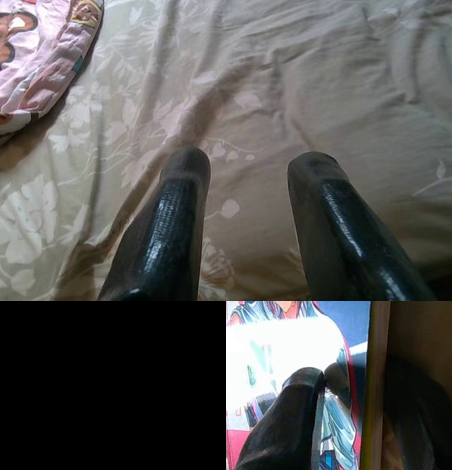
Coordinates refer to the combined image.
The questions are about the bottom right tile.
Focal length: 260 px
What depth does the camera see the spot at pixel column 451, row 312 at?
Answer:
I'd say 7.9 centimetres.
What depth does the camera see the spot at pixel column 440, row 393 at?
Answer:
I'd say 7.6 centimetres.
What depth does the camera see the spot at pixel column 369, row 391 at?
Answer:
I'd say 8.8 centimetres.
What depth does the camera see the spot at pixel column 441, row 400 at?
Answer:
I'd say 7.3 centimetres.
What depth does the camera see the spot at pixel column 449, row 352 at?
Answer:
I'd say 8.2 centimetres.
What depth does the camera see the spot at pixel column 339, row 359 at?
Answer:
I'd say 9.4 centimetres.
